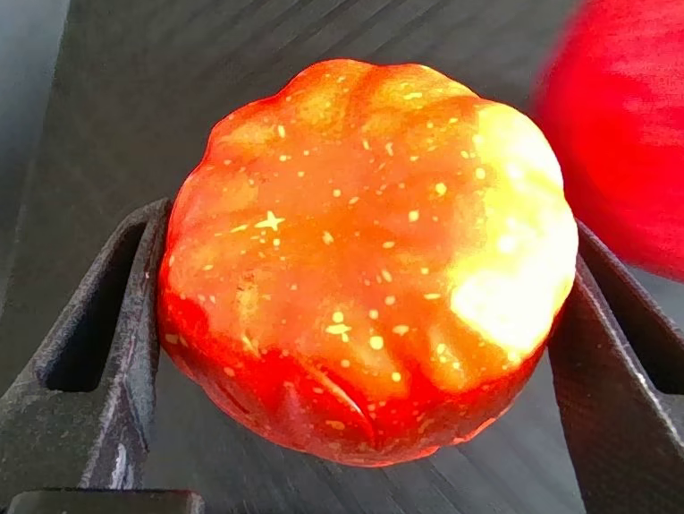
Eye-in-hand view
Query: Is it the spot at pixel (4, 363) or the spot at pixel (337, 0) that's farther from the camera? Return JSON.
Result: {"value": "spot at pixel (337, 0)"}
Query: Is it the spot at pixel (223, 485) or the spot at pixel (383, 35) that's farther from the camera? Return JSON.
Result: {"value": "spot at pixel (383, 35)"}
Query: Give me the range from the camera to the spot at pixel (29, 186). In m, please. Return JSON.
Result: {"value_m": 0.201}
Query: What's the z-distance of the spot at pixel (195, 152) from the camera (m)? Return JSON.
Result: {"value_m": 0.200}
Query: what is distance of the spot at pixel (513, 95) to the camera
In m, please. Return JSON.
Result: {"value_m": 0.199}
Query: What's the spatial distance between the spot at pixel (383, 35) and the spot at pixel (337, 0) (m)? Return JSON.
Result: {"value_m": 0.024}
